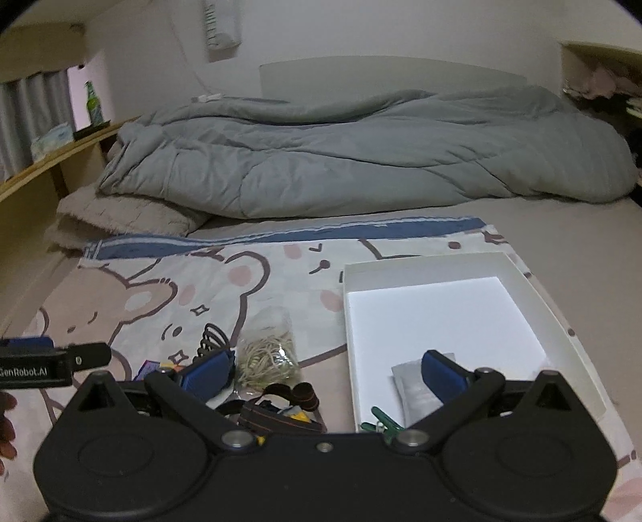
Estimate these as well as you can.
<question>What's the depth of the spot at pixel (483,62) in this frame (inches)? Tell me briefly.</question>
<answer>Roughly 34.8 in.</answer>
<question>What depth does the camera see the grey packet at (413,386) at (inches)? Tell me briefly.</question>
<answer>Depth: 11.6 in.</answer>
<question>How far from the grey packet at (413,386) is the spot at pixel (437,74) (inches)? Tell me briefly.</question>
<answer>Straight line: 46.3 in.</answer>
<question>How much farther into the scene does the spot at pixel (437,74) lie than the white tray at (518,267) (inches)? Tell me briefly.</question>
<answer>Roughly 21.4 in.</answer>
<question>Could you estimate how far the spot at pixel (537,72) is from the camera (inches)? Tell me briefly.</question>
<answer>Maybe 33.9 in.</answer>
